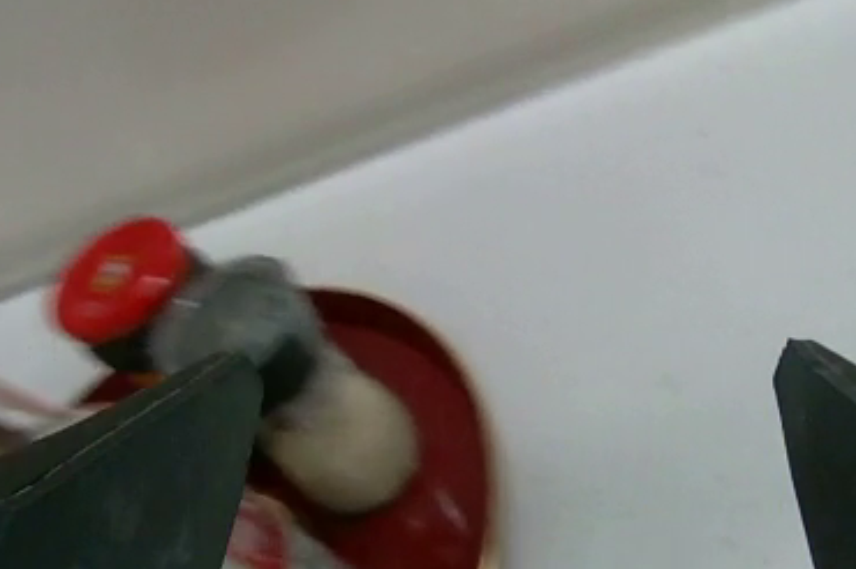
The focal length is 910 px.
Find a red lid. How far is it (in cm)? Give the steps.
Pixel: (128, 274)
Edges: (67, 333), (172, 228)
Span in the image = sqrt((172 - 67)**2 + (333 - 228)**2) = 148 px
Actual span ~ 6.2 cm
Distance = focal length * actual span / span in the image = 910 * 6.2 / 148 = 38.1 cm
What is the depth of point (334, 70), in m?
0.596
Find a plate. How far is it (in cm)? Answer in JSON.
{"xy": [426, 551], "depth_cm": 41.8}
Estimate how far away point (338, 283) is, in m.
0.555
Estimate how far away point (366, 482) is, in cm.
41.8
